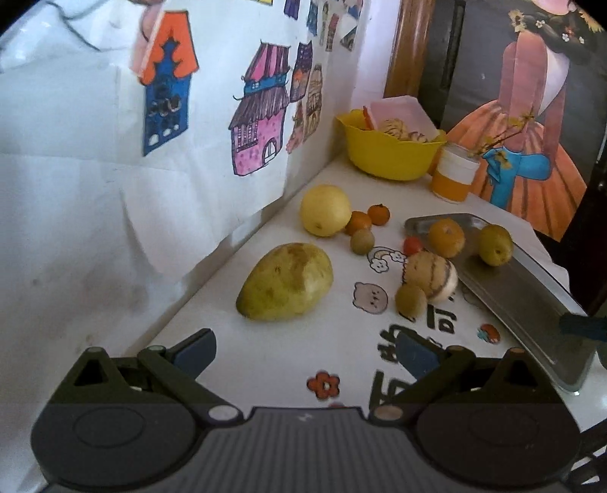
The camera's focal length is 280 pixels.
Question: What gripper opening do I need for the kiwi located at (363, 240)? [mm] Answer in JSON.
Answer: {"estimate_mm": 28}

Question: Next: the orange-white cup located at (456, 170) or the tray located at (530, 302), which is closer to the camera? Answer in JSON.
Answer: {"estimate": "tray"}

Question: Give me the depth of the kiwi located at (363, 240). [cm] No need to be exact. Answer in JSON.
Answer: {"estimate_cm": 28}

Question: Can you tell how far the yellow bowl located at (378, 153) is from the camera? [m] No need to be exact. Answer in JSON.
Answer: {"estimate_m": 0.44}

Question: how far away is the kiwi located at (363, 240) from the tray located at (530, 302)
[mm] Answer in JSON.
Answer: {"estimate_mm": 237}

